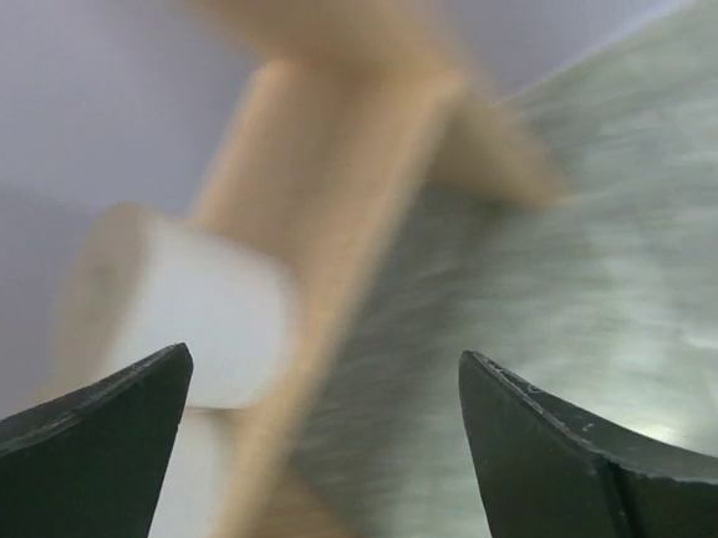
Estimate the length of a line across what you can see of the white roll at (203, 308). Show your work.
Real span ≈ 13.7 cm
Endpoints: (62, 294), (291, 318)
Apparent span = √((291 − 62)² + (318 − 294)²) = 230 px
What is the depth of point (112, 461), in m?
0.101
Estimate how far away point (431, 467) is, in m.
0.456
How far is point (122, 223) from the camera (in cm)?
26.1
